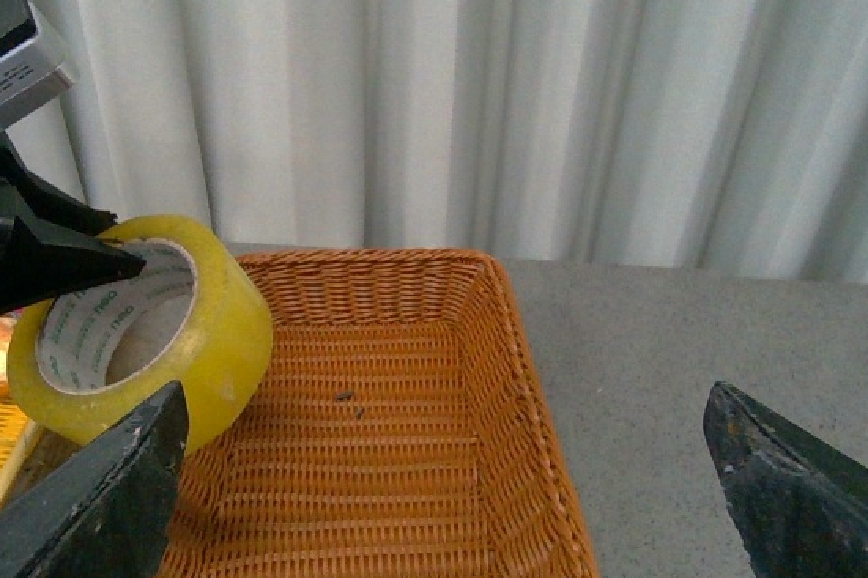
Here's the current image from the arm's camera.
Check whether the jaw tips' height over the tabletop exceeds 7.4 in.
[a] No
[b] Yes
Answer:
b
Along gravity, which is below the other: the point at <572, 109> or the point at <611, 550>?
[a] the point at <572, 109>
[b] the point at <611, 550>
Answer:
b
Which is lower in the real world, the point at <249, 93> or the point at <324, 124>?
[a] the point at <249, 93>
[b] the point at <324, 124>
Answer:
b
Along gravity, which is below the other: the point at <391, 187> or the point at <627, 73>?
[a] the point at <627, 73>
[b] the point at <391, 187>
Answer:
b
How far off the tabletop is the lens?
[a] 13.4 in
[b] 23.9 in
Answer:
a
